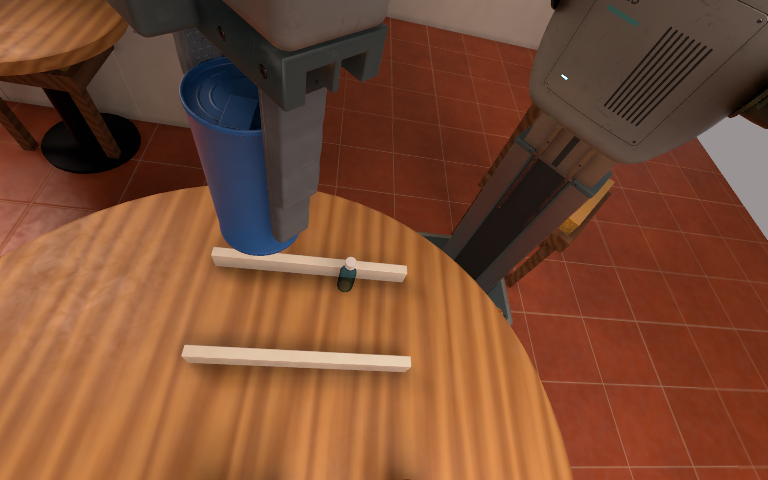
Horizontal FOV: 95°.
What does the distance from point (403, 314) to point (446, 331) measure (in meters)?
0.099

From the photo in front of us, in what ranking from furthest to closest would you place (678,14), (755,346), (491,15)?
(491,15) → (755,346) → (678,14)

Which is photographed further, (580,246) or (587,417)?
(580,246)

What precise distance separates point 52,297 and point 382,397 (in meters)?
0.627

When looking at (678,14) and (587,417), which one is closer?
(678,14)

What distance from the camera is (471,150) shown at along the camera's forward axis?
2.303 m

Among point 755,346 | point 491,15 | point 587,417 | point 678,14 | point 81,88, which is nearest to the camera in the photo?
point 678,14

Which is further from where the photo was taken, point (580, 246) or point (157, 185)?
point (580, 246)

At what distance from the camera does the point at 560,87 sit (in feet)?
1.982

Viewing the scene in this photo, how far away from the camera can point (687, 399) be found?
167.1 cm

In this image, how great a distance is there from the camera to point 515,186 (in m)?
0.999

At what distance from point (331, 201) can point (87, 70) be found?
128.8cm

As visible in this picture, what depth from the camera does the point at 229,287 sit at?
718 mm

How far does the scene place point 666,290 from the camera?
200.8cm

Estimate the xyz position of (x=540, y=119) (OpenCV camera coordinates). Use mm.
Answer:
(378, -291, 858)

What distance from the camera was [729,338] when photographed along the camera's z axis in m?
1.918

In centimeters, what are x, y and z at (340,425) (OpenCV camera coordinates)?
(-7.7, 32.8, 62.9)

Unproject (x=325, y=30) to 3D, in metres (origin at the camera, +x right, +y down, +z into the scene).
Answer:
(-0.018, -0.064, 0.109)

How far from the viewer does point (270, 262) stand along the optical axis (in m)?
0.725

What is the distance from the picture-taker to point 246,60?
0.122 meters

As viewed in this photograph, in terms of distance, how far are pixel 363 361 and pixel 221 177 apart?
1.718ft

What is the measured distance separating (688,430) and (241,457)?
195.3cm

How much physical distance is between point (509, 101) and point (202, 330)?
2.700 m
